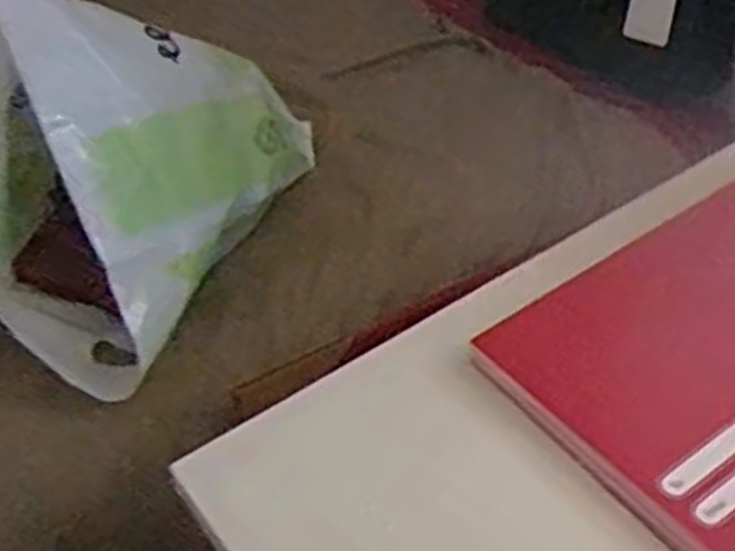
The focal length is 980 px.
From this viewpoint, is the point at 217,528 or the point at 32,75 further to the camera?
the point at 32,75

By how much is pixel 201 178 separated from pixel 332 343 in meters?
0.161

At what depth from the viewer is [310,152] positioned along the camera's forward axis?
0.876 metres

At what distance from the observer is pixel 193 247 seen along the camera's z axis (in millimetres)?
681

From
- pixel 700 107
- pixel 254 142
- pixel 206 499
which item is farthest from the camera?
pixel 700 107

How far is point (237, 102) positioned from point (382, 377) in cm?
29.9

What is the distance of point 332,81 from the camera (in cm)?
97.3

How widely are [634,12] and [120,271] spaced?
23.45 inches

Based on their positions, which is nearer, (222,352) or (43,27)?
(43,27)

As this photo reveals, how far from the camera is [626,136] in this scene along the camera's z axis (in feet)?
2.792

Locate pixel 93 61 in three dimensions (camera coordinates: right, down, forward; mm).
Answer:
(-181, -142, 653)

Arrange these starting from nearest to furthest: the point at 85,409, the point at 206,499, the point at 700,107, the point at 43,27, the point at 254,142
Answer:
1. the point at 206,499
2. the point at 43,27
3. the point at 85,409
4. the point at 254,142
5. the point at 700,107

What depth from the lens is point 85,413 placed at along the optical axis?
674 millimetres

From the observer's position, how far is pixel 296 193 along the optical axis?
0.862 metres

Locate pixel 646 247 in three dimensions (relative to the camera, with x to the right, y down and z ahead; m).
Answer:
(0.164, -0.016, 0.567)

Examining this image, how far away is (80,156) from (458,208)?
0.316 metres

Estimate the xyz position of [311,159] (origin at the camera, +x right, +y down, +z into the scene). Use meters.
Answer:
(-0.050, -0.104, 0.878)

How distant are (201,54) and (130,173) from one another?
0.370 feet

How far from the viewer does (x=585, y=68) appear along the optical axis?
1.039m

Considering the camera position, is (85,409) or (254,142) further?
(254,142)

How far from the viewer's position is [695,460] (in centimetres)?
45.6

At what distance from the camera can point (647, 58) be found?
99.0 cm

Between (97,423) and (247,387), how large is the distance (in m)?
0.106
